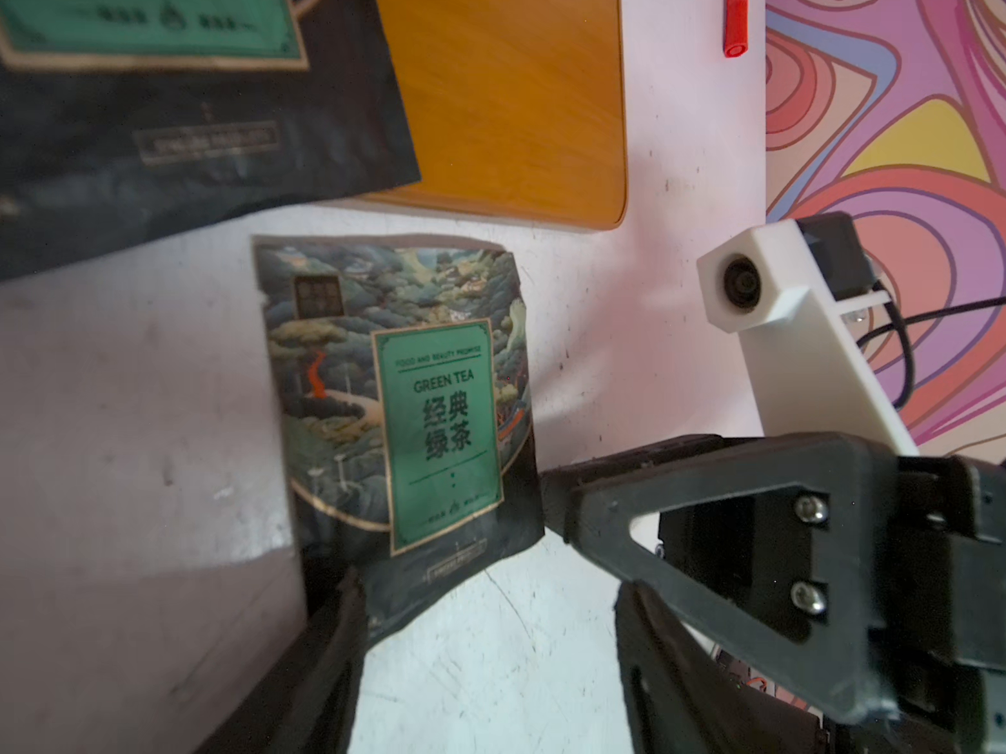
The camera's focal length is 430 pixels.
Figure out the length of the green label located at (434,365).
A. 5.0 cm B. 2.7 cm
A. 5.0 cm
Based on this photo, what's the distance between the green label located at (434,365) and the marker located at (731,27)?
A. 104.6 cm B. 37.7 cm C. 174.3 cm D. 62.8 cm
B. 37.7 cm
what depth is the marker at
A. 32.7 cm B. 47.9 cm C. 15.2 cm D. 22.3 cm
A. 32.7 cm
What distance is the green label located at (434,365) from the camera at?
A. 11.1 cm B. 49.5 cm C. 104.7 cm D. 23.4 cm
A. 11.1 cm
